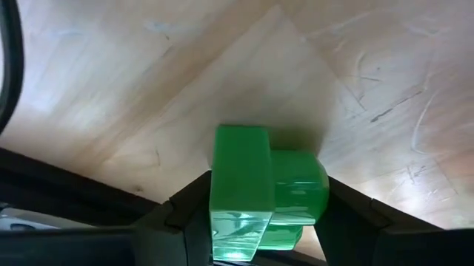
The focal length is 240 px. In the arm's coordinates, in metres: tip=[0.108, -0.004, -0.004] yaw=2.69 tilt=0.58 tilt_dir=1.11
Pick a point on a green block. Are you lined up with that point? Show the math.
Green block: pixel (267, 188)
Where the gripper would land: (261, 177)
Offset right in the picture ≈ -0.001 m
Offset up in the picture ≈ 0.033 m, ignoring height (the point only appears below the landing spot because of the viewpoint)
Picture right, in the arm's axes = (cos(yaw), sin(yaw)) = (cos(2.69), sin(2.69)) = (-0.900, 0.436)
Picture up, in the arm's axes = (-sin(yaw), cos(yaw)) = (-0.436, -0.900)
Move = offset right · picture right + offset up · picture up = -0.001 · (-0.900, 0.436) + 0.033 · (-0.436, -0.900) = (-0.013, -0.030) m
Goal = tip + move = (0.108, -0.004) + (-0.013, -0.030) = (0.095, -0.034) m
Distance to move = √((-0.013)² + (-0.030)²) = 0.033 m
Lined up (within 0.02 m)? 0.033 ≥ 0.02, so no
